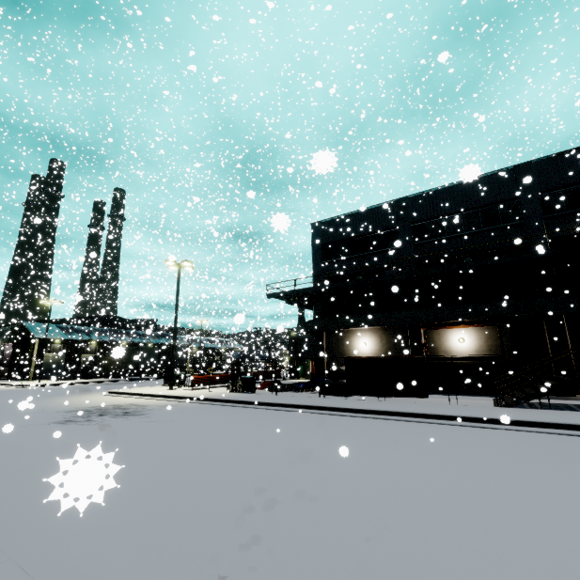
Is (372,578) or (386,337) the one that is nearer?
(372,578)

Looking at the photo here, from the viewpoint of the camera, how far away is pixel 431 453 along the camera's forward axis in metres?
7.16

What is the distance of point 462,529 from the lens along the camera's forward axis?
3.92 m

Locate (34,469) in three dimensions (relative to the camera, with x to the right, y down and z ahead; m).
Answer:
(-5.60, 3.94, 6.60)

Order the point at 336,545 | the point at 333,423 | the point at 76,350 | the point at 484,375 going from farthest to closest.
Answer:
the point at 76,350 > the point at 484,375 > the point at 333,423 > the point at 336,545

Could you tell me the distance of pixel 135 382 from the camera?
37.6 m

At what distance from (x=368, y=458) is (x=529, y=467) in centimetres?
325

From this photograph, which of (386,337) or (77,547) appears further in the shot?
(386,337)

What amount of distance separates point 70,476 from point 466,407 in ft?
47.4

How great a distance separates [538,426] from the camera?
9.23 m

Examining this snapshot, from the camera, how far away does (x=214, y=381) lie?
87.6ft

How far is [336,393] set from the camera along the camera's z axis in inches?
709

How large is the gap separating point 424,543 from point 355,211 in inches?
1011

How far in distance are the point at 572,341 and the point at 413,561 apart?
68.6 ft

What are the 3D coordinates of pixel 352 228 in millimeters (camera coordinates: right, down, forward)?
(5569, -5430, 26862)

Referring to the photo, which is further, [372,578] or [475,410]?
[475,410]

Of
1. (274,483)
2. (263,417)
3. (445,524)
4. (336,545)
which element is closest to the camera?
(336,545)

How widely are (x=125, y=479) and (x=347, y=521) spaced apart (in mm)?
4402

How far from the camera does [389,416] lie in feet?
37.7

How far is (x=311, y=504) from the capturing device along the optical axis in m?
4.71

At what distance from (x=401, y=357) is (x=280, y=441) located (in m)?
8.39

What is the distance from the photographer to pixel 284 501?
15.8 feet

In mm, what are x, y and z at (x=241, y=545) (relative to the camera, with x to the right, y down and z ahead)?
(-596, 3142, 3654)
